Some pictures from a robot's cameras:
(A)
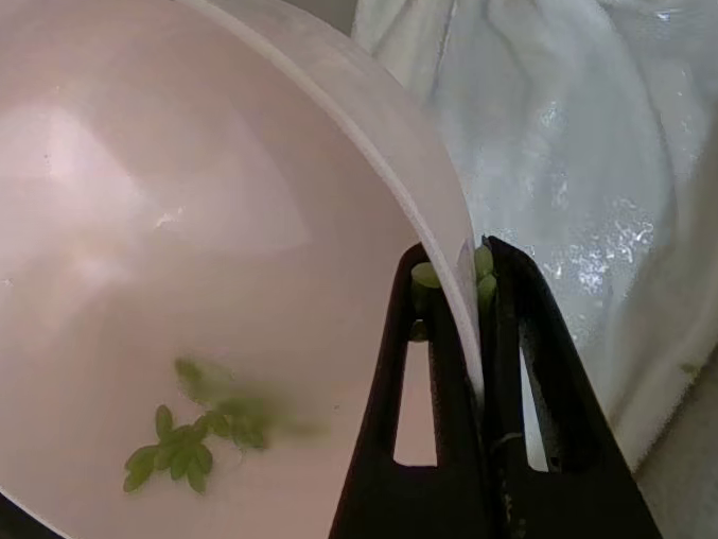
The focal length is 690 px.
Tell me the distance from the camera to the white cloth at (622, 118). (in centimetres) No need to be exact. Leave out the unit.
33
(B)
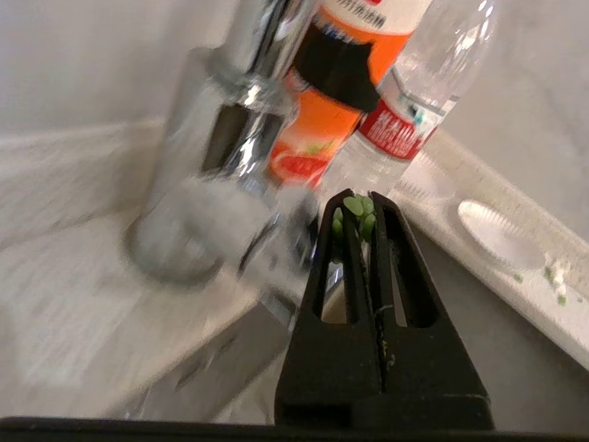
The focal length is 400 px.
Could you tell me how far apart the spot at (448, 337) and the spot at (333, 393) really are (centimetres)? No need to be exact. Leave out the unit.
3
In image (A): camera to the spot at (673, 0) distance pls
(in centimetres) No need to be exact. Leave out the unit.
31
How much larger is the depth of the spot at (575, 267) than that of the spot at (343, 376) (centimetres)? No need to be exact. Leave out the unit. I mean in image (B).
39
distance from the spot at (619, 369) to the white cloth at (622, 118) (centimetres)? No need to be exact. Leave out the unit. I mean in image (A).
13
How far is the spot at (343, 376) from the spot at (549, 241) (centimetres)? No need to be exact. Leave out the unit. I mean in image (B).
51
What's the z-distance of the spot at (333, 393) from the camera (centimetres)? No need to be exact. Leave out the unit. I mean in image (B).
7
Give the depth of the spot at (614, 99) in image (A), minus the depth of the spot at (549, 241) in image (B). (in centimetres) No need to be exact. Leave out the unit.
-14
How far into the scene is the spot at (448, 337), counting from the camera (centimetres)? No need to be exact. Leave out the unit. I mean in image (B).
8
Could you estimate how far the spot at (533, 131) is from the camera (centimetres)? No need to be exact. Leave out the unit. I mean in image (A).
34
